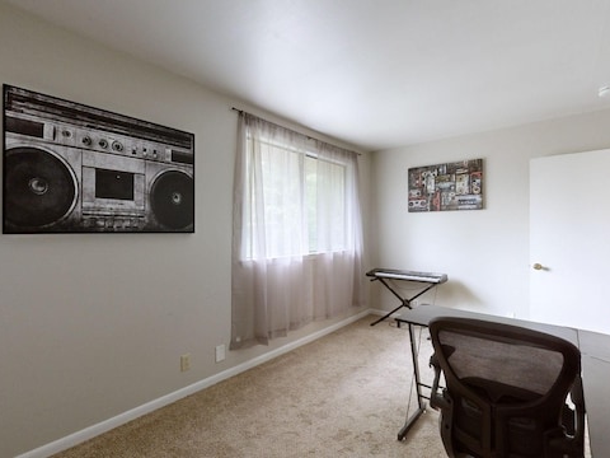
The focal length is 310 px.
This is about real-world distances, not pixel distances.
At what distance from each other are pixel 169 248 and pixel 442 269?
10.7ft

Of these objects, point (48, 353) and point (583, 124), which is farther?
point (583, 124)

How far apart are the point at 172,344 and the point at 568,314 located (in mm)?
3607

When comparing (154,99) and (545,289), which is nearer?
(154,99)

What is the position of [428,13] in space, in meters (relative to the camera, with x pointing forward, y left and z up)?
(1.61, -0.66, 1.14)

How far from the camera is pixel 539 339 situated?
919 mm

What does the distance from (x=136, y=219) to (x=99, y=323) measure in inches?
27.3

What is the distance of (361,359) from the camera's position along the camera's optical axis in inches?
119

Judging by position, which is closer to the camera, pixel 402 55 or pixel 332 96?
pixel 402 55

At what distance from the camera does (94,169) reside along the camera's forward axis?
1.94m

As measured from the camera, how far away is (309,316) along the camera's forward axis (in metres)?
3.45

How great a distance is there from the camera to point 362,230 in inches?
169

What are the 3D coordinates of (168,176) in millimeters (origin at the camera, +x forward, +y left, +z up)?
(2290, 989, 385)

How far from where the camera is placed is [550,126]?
10.4 ft

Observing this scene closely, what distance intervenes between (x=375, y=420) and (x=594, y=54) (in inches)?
112

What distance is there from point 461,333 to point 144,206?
2056 millimetres

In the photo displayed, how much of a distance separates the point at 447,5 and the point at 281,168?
196 centimetres

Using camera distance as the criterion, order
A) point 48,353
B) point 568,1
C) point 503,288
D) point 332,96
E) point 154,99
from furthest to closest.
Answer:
point 503,288
point 332,96
point 154,99
point 48,353
point 568,1

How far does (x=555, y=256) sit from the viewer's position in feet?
9.83

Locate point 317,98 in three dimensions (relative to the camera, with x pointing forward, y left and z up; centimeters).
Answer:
(272, -11, 115)

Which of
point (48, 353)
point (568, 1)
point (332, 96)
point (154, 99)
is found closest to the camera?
point (568, 1)

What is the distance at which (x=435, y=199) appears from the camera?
396cm

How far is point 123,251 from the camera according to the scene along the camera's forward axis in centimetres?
210
